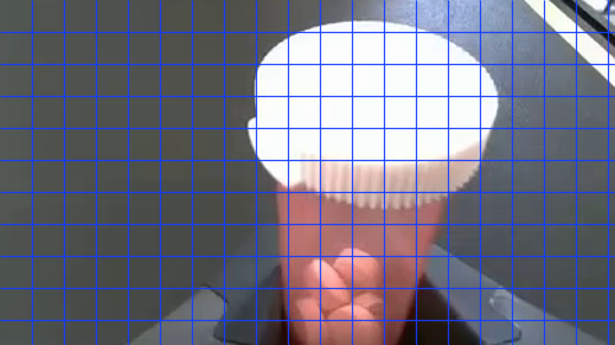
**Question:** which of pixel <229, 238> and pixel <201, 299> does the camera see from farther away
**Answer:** That's pixel <229, 238>.

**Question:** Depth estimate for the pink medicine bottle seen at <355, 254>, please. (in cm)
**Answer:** I'd say 6.1 cm.

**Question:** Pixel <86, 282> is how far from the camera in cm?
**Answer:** Estimated at 9.6 cm.

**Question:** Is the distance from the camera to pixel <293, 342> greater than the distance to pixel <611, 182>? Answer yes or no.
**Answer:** no

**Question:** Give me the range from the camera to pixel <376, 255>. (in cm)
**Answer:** 6.1 cm, roughly.

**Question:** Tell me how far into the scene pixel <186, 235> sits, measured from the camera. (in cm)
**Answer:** Somewhere near 10.6 cm.

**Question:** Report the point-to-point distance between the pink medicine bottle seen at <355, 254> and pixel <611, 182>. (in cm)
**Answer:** They're about 10.5 cm apart.

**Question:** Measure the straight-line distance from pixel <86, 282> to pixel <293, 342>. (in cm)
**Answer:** approx 4.3 cm

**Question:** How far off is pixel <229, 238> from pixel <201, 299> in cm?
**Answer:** I get 3.7 cm.

